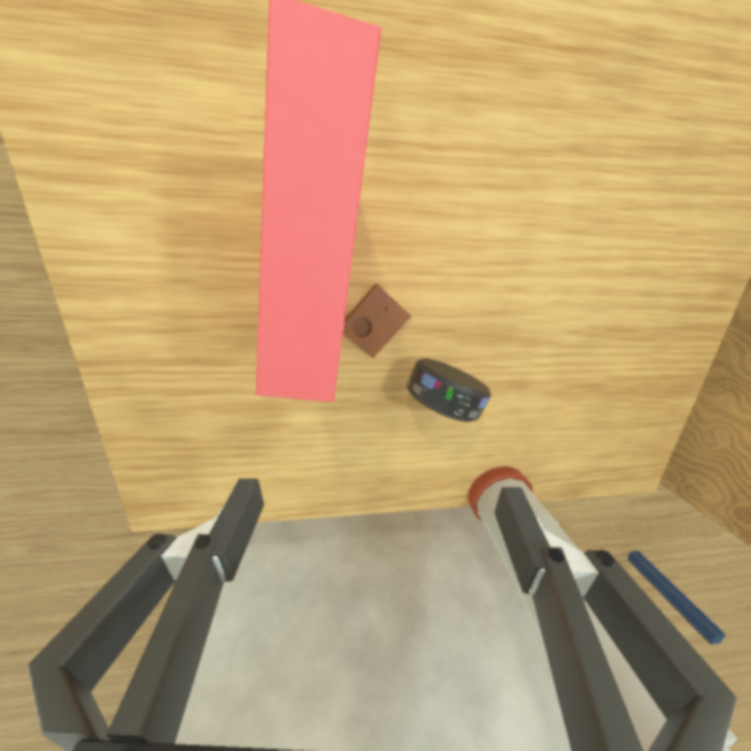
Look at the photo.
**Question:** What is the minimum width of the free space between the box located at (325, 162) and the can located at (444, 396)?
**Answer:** 9 cm

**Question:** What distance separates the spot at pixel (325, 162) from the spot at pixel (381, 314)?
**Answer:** 21 cm

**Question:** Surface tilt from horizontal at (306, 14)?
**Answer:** 1°

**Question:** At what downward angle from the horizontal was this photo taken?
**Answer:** 68°

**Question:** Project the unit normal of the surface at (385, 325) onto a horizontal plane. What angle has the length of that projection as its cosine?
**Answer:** 90°

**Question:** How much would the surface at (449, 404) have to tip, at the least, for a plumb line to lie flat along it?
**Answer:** 73°

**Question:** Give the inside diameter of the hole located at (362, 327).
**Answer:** 2 cm

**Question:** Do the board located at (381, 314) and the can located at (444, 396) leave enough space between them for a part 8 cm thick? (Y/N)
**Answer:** N

